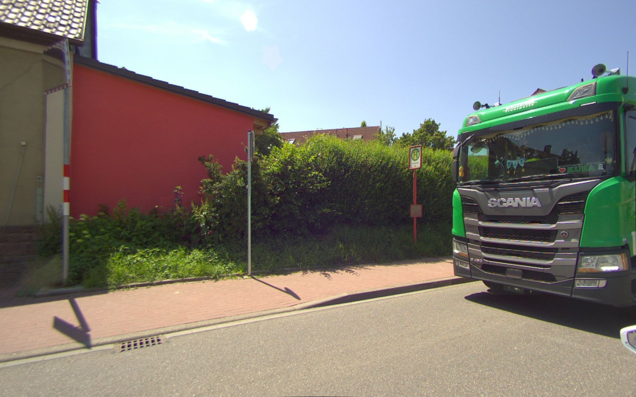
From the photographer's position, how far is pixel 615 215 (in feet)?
13.7

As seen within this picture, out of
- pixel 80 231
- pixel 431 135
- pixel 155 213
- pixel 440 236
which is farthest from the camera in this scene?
pixel 431 135

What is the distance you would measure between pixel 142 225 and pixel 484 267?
6.81 meters

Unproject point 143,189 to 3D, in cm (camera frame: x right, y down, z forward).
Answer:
(-445, -28, 819)

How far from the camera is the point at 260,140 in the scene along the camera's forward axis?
38772 millimetres

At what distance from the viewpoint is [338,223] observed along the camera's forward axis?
9.01 metres

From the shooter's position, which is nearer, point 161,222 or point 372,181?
point 161,222

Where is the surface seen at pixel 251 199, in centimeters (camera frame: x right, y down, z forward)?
(-158, -4, 749)

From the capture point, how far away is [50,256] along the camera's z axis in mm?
6094

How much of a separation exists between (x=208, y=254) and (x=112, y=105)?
4.37m

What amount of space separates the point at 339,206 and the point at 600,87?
584 cm

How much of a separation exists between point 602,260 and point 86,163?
988 centimetres

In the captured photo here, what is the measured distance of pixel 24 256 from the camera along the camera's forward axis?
6.71m

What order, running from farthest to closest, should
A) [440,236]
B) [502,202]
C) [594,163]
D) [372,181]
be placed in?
1. [440,236]
2. [372,181]
3. [502,202]
4. [594,163]

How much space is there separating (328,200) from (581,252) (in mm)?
5740

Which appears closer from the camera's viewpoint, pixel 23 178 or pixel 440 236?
pixel 23 178

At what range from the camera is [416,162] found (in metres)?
9.05

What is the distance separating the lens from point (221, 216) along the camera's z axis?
7229 mm

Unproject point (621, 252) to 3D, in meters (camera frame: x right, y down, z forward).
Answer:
(3.94, 0.65, 4.26)

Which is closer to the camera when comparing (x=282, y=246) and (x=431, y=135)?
(x=282, y=246)

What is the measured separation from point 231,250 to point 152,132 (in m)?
3.79

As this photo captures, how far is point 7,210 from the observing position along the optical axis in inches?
259

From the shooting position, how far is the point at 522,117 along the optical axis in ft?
17.4
